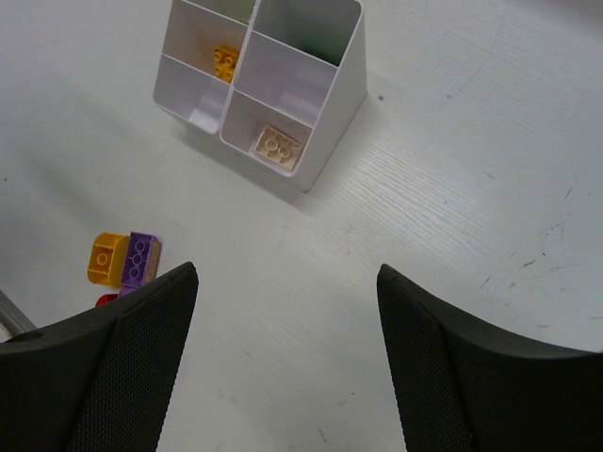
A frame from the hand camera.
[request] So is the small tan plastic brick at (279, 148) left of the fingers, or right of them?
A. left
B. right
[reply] A
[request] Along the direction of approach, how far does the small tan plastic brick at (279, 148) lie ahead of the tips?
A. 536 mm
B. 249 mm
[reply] B
